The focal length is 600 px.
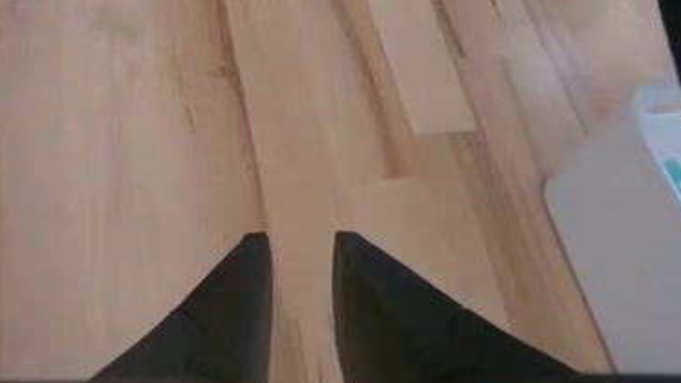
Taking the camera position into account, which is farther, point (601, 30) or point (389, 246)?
point (601, 30)

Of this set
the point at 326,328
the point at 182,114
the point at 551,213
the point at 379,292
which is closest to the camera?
the point at 379,292

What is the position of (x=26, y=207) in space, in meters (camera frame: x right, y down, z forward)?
(-0.147, 0.008, 0.261)

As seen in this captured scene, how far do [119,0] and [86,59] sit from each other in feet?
0.152

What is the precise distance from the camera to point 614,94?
407 mm

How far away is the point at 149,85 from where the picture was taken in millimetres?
308

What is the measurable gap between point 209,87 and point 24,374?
0.169 metres

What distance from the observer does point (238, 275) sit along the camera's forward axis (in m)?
0.084

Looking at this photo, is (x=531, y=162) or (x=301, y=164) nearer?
(x=301, y=164)

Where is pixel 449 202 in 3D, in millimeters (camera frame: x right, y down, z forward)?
(57, 5, 334)

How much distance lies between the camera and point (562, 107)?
38.9 centimetres

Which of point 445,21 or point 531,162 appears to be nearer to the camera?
point 531,162

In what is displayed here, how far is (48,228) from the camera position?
261 millimetres

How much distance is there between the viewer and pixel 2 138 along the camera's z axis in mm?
271

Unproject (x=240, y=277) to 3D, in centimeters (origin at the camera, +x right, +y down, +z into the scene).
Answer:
(-1.4, 1.2, 8.4)

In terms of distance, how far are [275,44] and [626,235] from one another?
0.206 m

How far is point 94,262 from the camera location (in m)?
0.261

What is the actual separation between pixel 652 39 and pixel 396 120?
0.713ft

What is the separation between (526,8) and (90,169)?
30.8 centimetres

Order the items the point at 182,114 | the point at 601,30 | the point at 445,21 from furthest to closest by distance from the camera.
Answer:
1. the point at 601,30
2. the point at 445,21
3. the point at 182,114

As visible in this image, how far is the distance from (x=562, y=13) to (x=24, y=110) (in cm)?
35.4

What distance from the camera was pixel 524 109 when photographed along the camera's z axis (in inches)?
14.93

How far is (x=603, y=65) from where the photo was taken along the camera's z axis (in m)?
0.417
